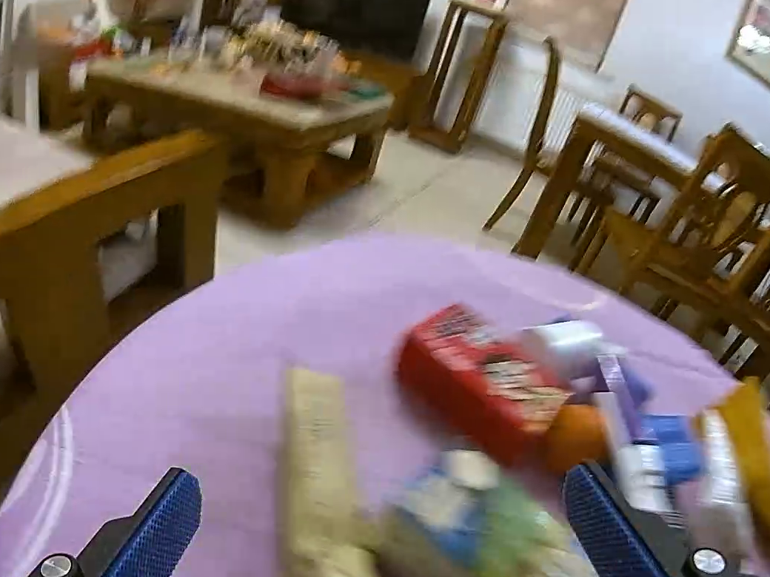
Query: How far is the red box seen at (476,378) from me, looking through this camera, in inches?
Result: about 8.7 in
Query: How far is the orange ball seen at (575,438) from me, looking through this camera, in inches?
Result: about 8.5 in
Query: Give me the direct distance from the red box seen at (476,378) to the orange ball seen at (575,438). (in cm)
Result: about 6.1 cm
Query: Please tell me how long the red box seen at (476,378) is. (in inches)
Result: about 3.4 in
